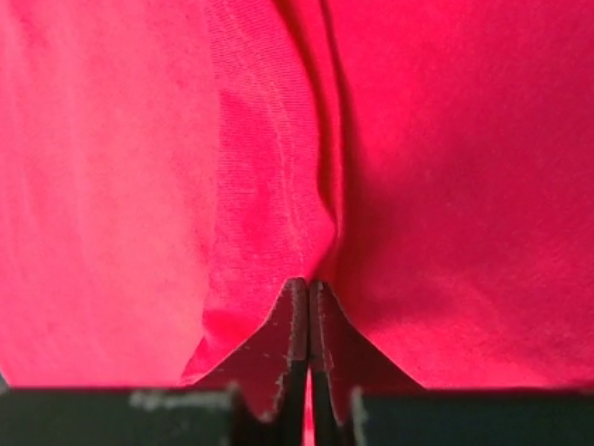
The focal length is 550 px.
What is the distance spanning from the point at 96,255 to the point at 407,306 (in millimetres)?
186

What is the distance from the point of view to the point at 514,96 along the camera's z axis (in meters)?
0.11

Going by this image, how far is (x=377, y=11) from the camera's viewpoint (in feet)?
0.40

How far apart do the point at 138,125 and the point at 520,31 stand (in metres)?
0.15

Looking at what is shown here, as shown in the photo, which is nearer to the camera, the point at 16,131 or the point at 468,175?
the point at 468,175

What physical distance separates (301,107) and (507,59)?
54 millimetres

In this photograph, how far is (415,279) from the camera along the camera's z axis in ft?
0.45

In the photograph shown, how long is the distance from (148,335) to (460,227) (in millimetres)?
194

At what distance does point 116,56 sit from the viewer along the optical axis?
0.20 metres

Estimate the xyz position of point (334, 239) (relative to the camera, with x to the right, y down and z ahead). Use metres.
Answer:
(0.010, 0.005, 0.149)

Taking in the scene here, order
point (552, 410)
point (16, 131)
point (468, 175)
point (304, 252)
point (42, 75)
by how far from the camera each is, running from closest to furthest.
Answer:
point (552, 410) < point (468, 175) < point (304, 252) < point (42, 75) < point (16, 131)

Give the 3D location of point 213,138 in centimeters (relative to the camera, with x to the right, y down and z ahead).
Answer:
(-2.7, -2.8, 18.1)

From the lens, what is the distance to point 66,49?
0.22 meters

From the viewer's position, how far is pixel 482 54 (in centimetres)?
10.8

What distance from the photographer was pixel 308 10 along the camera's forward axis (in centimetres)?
13.1

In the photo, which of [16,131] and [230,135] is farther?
[16,131]

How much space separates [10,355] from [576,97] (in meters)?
0.51

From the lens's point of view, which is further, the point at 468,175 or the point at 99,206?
the point at 99,206

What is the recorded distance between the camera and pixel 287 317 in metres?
0.11

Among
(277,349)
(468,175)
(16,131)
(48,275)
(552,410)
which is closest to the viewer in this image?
(552,410)

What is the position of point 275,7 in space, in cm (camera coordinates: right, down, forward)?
(-0.5, -5.3, 13.4)

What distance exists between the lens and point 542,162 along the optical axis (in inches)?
4.24

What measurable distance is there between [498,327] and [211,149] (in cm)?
10.6
